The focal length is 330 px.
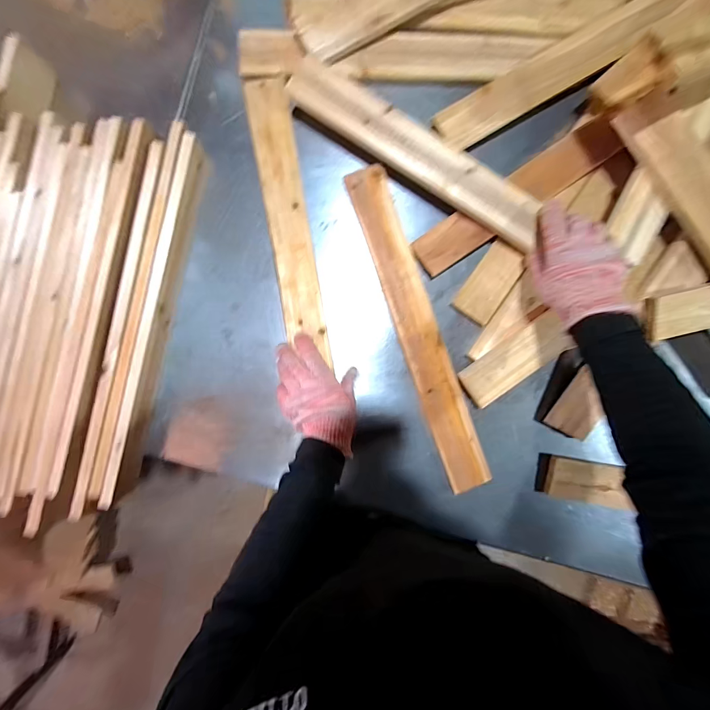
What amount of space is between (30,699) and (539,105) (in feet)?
7.853

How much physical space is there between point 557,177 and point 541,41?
197 mm

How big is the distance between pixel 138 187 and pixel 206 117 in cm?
15.1

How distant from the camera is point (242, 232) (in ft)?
1.637

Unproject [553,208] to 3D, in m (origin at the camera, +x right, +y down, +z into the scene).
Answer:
(0.255, -0.188, 0.428)

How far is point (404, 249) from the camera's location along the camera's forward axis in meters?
0.483

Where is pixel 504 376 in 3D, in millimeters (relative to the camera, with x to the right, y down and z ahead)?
(215, 30, 475)

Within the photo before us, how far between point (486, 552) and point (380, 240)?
52.7 centimetres

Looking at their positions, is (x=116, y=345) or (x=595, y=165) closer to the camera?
(x=116, y=345)

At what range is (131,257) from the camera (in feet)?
1.426

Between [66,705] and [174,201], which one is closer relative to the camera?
[174,201]

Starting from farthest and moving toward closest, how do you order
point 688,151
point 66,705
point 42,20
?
point 66,705
point 42,20
point 688,151

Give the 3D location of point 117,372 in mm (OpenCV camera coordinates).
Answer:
(-312, 23, 435)

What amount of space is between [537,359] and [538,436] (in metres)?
0.119

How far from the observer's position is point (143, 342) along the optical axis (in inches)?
17.13

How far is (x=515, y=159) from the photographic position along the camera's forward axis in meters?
0.488

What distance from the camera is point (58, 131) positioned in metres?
0.431

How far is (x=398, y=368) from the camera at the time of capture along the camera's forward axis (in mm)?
506

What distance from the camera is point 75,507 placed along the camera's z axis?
0.434m

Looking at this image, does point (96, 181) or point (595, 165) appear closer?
point (96, 181)

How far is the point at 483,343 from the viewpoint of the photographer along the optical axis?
488 mm

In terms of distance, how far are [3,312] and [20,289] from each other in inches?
1.46

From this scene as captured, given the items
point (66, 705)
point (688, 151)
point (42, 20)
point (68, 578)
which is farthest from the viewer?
point (66, 705)
